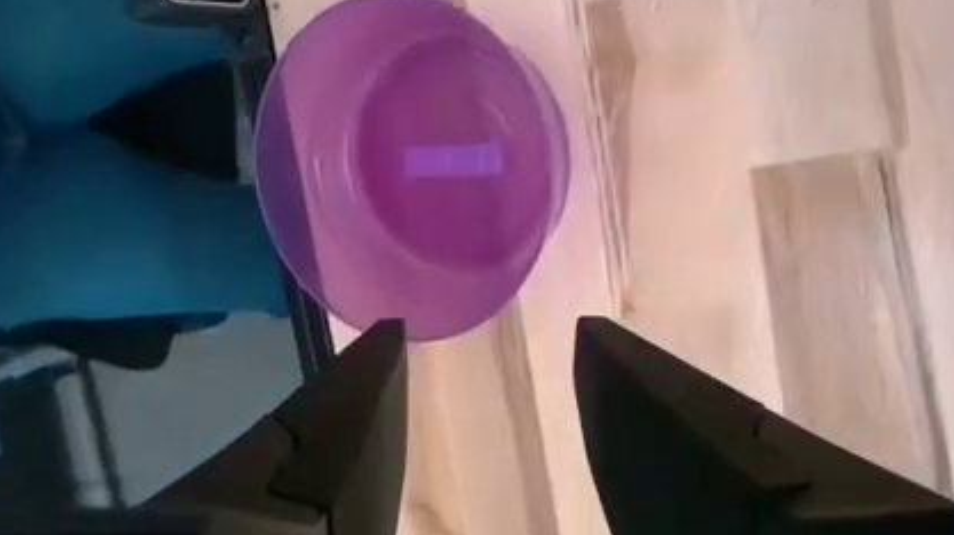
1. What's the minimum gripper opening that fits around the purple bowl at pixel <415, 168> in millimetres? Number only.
117
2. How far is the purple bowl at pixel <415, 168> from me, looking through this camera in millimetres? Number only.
300
